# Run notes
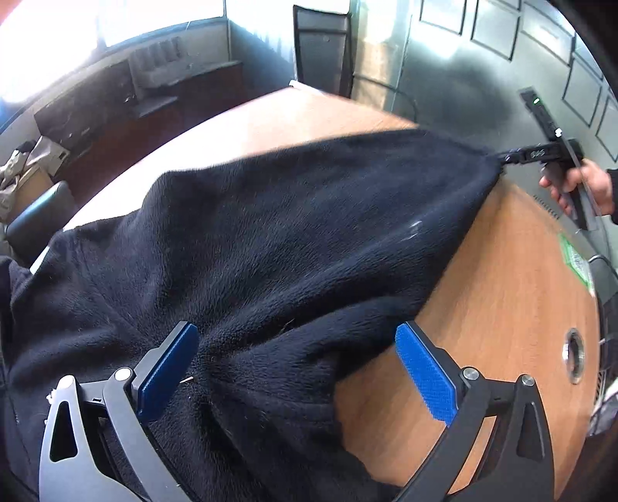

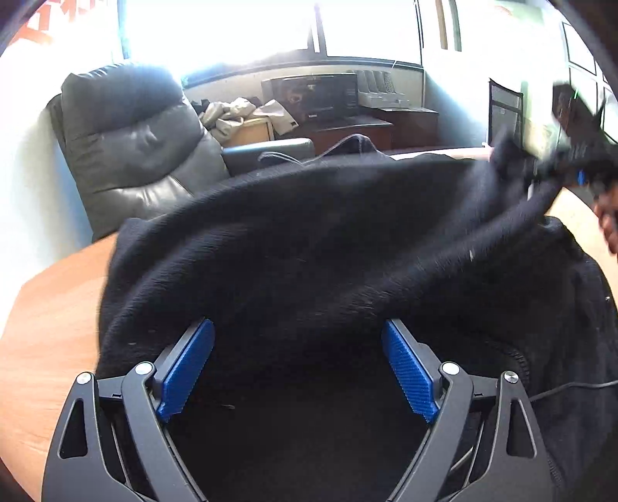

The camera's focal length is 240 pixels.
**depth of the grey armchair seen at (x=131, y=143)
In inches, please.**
21.6 in

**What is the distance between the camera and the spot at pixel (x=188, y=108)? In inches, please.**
29.5 in

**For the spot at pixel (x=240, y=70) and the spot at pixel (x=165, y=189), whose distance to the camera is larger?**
the spot at pixel (x=240, y=70)

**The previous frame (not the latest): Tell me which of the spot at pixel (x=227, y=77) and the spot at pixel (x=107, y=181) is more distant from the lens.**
the spot at pixel (x=227, y=77)

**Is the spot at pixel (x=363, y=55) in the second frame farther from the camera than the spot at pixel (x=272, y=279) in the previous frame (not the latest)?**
yes

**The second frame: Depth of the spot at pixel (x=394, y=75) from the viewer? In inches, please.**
58.1 in

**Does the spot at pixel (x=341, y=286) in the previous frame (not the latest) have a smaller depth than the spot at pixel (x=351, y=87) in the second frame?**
yes

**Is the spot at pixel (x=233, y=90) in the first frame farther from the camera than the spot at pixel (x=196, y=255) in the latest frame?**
yes

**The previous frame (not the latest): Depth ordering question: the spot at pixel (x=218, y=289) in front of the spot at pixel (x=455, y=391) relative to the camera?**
no

